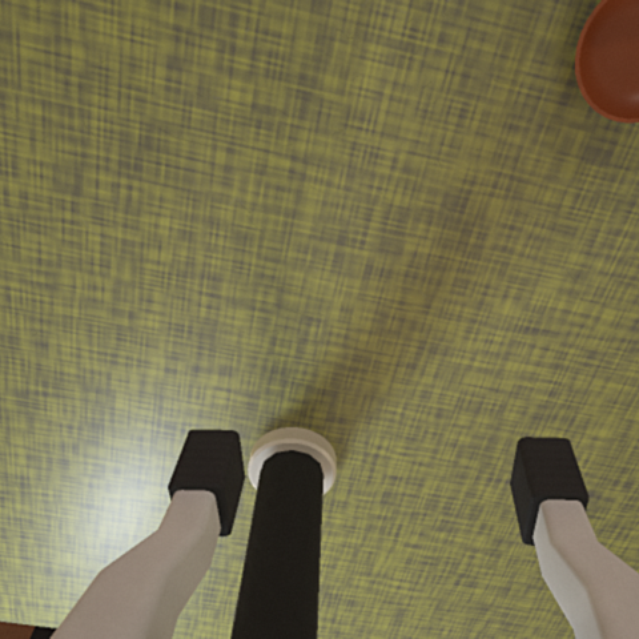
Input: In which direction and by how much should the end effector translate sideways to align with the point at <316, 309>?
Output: 0.058 metres to the left.
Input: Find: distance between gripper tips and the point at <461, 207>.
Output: 0.423 metres.
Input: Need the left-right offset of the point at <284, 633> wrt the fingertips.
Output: 0.064 metres to the left.
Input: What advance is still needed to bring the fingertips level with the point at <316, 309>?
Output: 0.392 metres.
